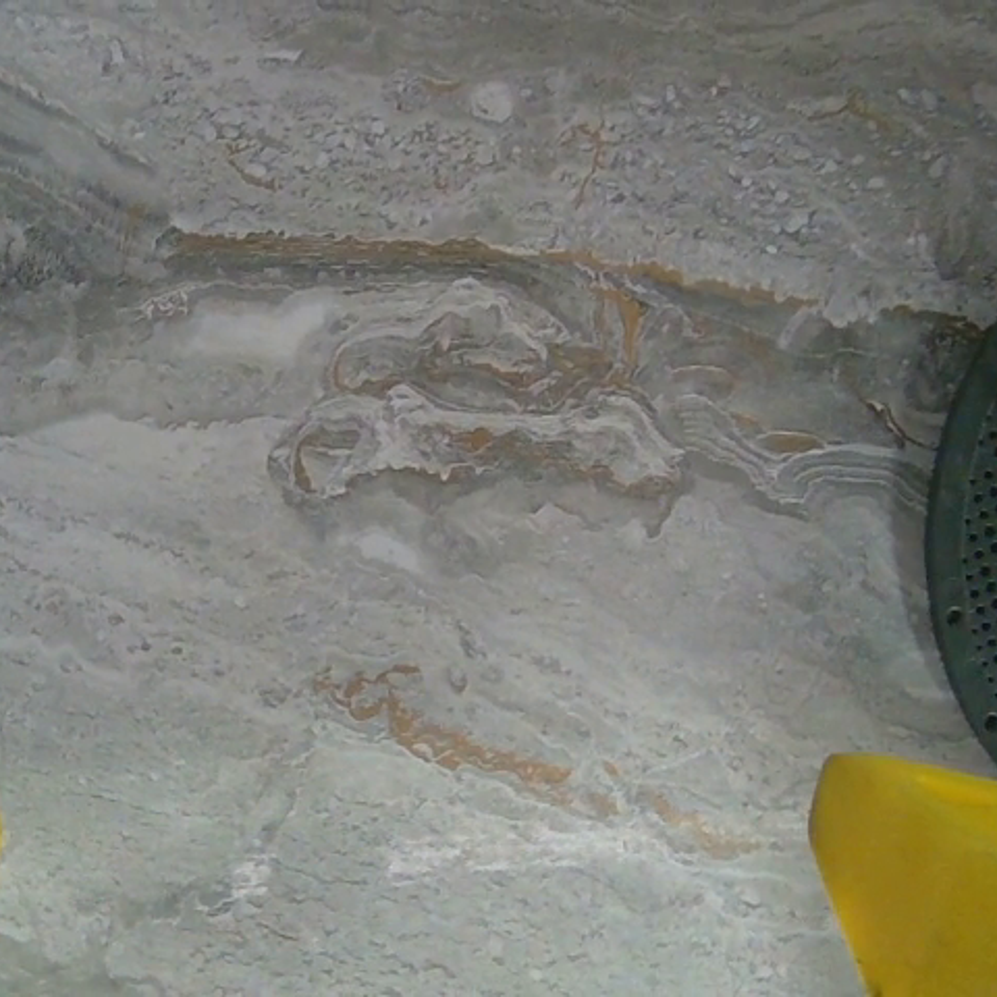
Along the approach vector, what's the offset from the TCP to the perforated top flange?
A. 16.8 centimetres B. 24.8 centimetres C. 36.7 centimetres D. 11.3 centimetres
D. 11.3 centimetres
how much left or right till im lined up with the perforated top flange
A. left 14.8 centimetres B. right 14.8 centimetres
B. right 14.8 centimetres
